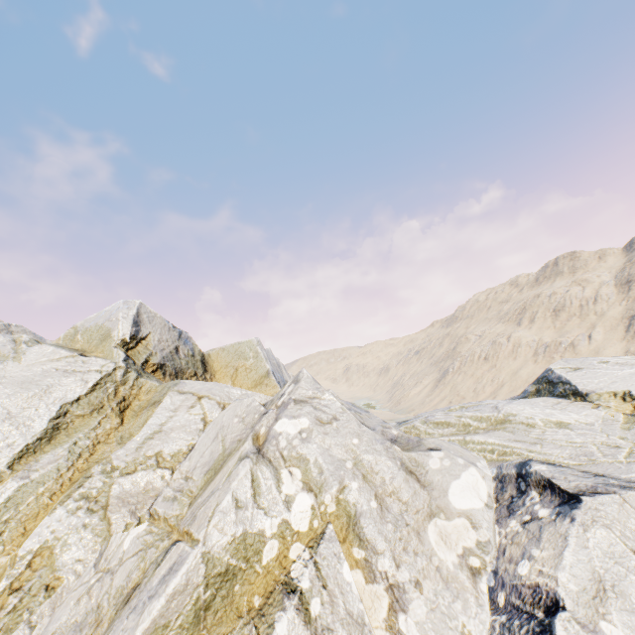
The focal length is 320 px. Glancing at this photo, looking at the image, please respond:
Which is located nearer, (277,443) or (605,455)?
(277,443)

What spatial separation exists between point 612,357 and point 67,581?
2035 centimetres

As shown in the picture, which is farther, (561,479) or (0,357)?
(0,357)

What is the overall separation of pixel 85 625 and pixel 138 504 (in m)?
2.91

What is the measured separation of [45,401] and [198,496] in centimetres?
715

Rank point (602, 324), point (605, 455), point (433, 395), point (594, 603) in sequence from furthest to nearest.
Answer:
point (433, 395)
point (602, 324)
point (605, 455)
point (594, 603)

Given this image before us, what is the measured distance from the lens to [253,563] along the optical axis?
15.6ft

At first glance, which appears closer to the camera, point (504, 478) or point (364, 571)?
point (364, 571)

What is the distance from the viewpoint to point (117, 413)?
10.9 m

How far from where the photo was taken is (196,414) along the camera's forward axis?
34.2 feet

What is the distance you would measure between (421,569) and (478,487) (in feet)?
5.11

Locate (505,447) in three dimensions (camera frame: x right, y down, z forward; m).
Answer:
(6.44, 4.47, 10.88)

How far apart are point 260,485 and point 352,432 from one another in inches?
80.3

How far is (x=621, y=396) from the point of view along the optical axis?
38.0 feet

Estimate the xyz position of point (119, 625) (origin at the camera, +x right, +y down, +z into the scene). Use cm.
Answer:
(-283, 440, 454)

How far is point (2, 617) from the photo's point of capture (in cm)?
644

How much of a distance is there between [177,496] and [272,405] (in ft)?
9.97

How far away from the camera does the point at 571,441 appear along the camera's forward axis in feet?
33.2

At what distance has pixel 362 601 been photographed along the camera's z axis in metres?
4.08

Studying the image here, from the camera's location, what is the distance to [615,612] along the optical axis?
3.69 meters

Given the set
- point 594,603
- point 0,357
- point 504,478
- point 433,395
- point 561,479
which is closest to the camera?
point 594,603

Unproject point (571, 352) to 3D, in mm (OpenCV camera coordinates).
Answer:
(43334, 5998, 54062)

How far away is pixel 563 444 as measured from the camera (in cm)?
1013
